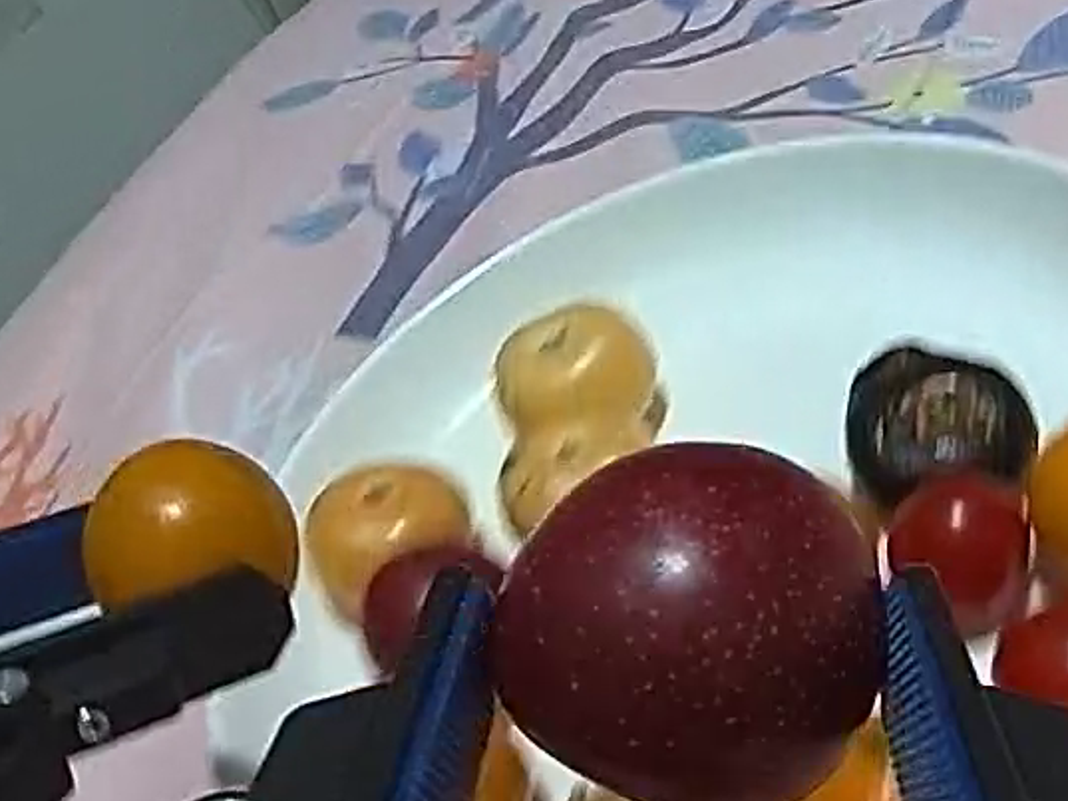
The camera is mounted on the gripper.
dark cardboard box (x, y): Not visible.
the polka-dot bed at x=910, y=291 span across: Polka-dot bed not visible.
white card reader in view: NO.
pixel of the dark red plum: x=693, y=656
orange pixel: x=191, y=521
